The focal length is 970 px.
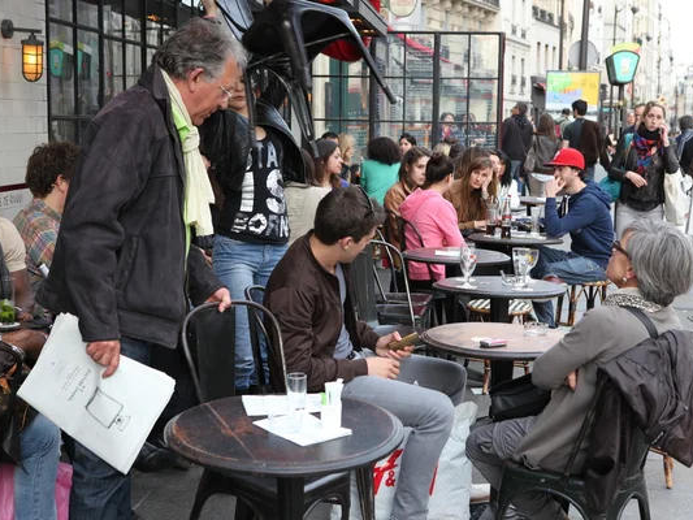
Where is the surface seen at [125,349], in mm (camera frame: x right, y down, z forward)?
(-724, 292, 3197)

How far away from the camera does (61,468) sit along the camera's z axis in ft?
12.3

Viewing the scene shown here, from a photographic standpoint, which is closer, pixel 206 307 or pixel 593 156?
pixel 206 307

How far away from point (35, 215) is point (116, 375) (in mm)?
1778

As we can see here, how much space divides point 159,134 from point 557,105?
71.5ft

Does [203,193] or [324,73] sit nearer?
[203,193]

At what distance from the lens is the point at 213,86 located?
10.5 feet

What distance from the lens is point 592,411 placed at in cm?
335

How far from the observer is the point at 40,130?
7.36 m

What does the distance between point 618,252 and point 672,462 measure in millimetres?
1826

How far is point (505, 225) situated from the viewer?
26.7 ft

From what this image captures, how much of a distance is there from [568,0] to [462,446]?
58549 millimetres

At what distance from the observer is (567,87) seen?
76.5ft

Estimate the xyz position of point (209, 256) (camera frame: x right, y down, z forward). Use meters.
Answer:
(-0.90, -0.02, 6.45)

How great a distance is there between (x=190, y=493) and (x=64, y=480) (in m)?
0.93

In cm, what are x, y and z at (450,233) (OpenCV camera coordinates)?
(78, -20, 732)

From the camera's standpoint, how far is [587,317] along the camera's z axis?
345 centimetres

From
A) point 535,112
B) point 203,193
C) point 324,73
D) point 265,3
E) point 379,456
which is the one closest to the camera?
point 379,456

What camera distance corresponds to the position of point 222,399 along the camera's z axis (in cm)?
333

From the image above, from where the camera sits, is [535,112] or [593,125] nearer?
[593,125]

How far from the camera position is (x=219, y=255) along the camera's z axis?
509cm

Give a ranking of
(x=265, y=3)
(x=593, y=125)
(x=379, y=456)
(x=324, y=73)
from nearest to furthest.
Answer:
(x=379, y=456) → (x=265, y=3) → (x=593, y=125) → (x=324, y=73)

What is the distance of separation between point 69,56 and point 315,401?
18.2 ft
